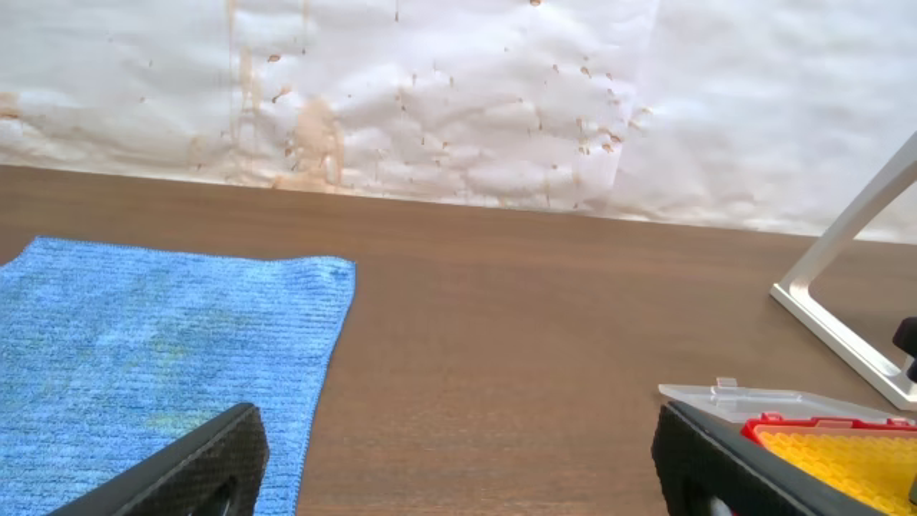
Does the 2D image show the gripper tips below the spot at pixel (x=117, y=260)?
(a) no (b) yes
b
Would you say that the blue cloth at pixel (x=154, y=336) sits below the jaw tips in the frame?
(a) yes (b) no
b
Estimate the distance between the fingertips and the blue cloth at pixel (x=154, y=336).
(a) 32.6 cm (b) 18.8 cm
a
